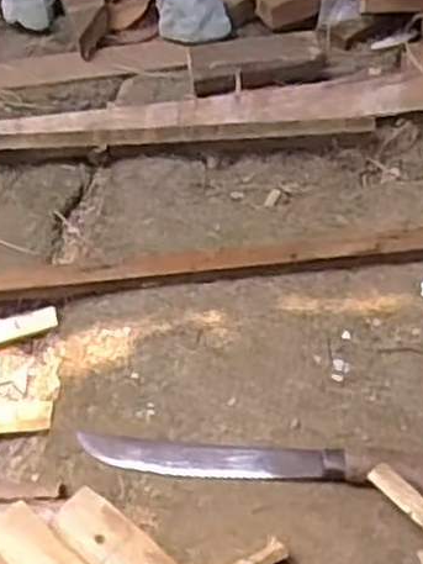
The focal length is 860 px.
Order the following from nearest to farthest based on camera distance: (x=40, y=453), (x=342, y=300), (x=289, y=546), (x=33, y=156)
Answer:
(x=289, y=546) → (x=40, y=453) → (x=342, y=300) → (x=33, y=156)

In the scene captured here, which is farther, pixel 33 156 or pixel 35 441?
pixel 33 156

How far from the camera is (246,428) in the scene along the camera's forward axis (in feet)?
2.69

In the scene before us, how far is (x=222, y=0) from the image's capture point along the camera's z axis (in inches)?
44.59

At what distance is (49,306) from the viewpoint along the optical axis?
924mm

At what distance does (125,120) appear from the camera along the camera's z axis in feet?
3.48

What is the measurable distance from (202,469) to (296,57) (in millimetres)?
579

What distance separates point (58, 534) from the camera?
456 millimetres

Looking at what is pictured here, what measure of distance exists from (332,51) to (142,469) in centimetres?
65.6

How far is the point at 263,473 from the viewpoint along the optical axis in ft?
2.56

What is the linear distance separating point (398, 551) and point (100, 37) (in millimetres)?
782

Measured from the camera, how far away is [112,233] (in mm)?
999

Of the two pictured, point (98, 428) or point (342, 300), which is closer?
point (98, 428)

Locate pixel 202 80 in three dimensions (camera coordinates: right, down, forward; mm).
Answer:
(-12, -261, 1115)

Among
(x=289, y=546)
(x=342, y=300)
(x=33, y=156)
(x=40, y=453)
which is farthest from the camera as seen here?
(x=33, y=156)

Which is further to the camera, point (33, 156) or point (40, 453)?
point (33, 156)

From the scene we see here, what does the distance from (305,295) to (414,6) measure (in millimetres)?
479

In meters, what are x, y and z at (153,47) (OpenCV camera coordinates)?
(-0.081, -0.325, 1.189)

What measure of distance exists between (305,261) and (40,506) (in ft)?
1.23

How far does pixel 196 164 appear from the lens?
107.1 centimetres

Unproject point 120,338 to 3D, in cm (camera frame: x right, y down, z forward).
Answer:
(-9.5, 5.9, 89.1)

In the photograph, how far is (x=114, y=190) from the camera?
1040mm

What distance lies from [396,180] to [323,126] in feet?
0.36
